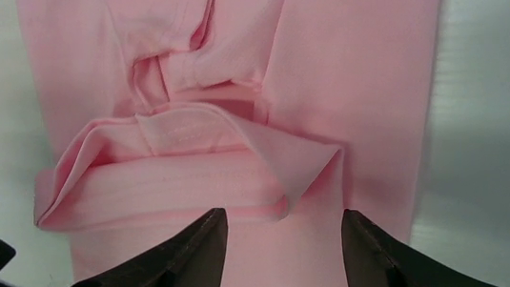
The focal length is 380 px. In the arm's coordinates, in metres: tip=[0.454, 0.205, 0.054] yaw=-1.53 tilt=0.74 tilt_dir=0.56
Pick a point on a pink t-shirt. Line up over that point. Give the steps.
Pink t-shirt: pixel (244, 75)
Where the gripper would land: (303, 200)
Gap right in the picture ≈ -0.037 m
Gap up in the picture ≈ 0.055 m
Picture right, in the arm's axes = (cos(yaw), sin(yaw)) = (cos(-1.53), sin(-1.53)) = (0.041, -0.999)
Picture up, in the arm's axes = (-sin(yaw), cos(yaw)) = (0.999, 0.041)
Move = gap right × picture right + gap up × picture up = -0.037 × (0.041, -0.999) + 0.055 × (0.999, 0.041) = (0.053, 0.039) m
New position = tip + move = (0.454, 0.205) + (0.053, 0.039) = (0.507, 0.244) m
Distance to move = √(0.053² + 0.039²) = 0.066 m
Lined up before the move (within 0.02 m)? 0.066 ≥ 0.02, so no
